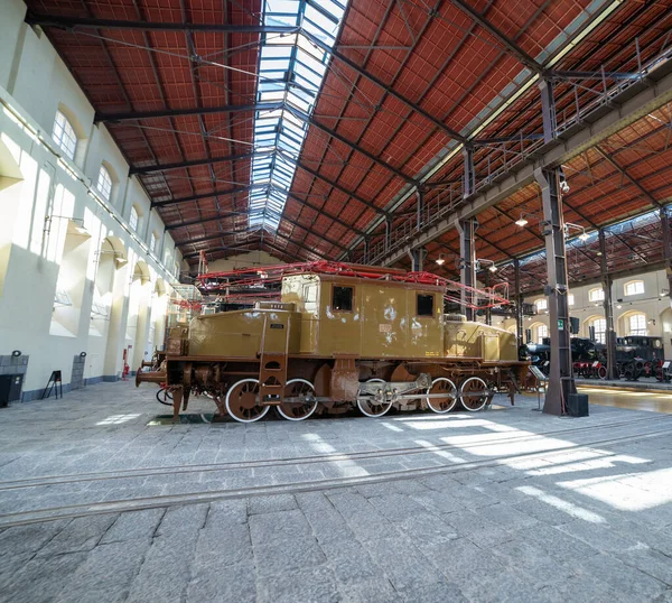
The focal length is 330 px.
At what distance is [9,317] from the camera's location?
7.61 meters

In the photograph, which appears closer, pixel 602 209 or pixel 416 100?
pixel 416 100

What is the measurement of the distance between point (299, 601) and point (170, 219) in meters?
23.0

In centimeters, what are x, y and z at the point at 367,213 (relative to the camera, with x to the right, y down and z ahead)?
(191, -527, 2002)

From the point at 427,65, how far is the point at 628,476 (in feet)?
38.7

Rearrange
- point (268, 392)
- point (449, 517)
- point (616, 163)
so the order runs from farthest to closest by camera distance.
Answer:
1. point (616, 163)
2. point (268, 392)
3. point (449, 517)

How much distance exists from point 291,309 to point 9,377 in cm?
653

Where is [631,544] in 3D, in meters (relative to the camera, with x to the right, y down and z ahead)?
(2.01, 1.65, 2.27)

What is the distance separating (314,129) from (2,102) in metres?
11.1

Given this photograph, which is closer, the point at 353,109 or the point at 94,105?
the point at 94,105

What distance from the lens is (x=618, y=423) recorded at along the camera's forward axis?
685cm

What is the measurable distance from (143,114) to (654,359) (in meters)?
30.1

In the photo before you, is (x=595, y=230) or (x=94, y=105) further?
(x=595, y=230)

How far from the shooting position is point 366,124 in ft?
45.3

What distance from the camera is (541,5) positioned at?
27.1 feet

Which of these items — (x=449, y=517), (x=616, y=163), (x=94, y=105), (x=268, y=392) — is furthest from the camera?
(x=616, y=163)

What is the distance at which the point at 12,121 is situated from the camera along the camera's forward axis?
730 cm

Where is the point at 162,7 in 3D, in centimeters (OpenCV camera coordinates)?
(-461, -784, 891)

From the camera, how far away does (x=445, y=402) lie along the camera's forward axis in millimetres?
8055

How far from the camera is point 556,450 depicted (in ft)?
15.2

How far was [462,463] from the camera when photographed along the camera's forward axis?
3.97 metres

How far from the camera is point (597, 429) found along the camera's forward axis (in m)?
6.17

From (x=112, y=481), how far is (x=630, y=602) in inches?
156
